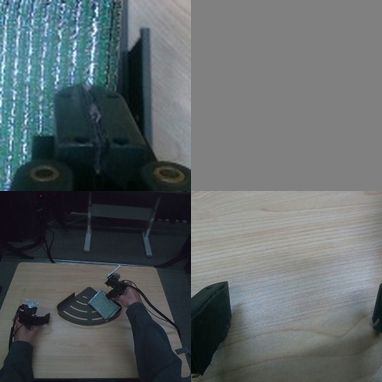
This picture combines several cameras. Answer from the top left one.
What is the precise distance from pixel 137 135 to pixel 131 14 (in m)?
0.108

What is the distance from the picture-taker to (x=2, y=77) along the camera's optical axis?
5.70 inches

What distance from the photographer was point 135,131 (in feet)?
0.281

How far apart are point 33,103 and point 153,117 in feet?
0.210

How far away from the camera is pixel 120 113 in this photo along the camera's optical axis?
9.4cm

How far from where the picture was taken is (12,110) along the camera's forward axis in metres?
0.141

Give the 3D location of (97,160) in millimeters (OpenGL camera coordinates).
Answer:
(0, -14, -80)

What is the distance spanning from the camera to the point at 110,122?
90 millimetres

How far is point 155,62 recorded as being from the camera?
0.178 metres

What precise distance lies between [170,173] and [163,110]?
101 mm

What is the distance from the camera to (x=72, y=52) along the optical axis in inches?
5.12

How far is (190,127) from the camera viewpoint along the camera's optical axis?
17.6 cm

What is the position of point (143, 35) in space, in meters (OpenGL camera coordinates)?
(0.016, 0.020, -0.127)

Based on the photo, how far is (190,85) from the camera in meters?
0.179

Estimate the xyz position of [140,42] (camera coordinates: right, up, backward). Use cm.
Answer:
(1.6, 1.9, -13.3)
